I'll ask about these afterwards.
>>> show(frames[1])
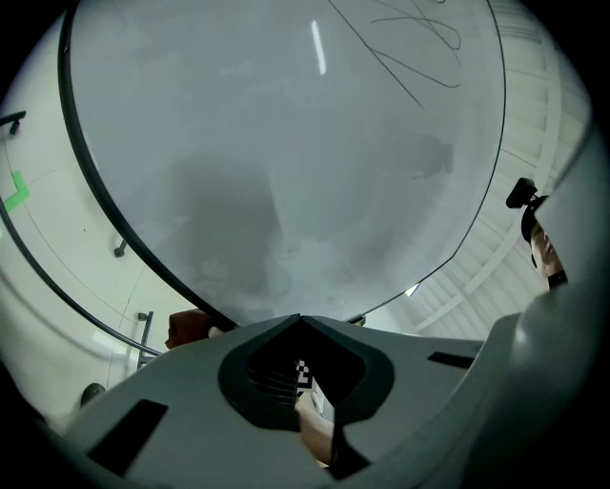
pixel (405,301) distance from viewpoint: 2.4 m
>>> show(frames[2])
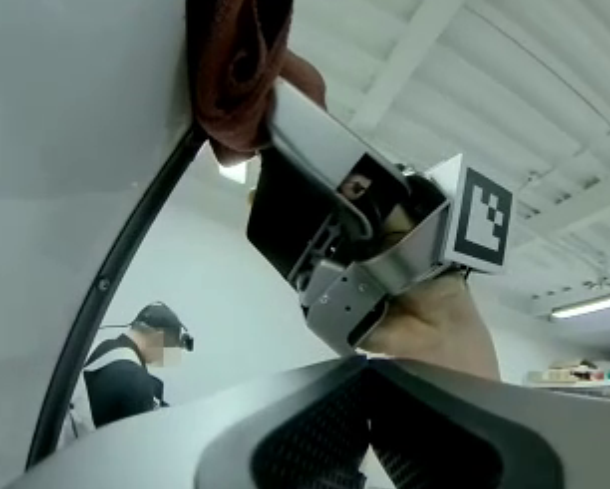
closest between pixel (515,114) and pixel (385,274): pixel (385,274)
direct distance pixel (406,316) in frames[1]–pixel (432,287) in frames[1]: 0.9 m
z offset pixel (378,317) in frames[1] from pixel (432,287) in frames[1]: 0.7 m
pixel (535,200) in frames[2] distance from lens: 1.6 m
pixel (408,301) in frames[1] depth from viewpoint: 2.4 m
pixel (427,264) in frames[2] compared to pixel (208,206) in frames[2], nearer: pixel (427,264) in frames[2]
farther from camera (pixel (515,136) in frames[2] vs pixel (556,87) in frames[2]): pixel (515,136) in frames[2]
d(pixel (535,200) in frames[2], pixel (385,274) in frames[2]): 2.1 m
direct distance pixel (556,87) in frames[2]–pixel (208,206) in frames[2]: 2.7 m
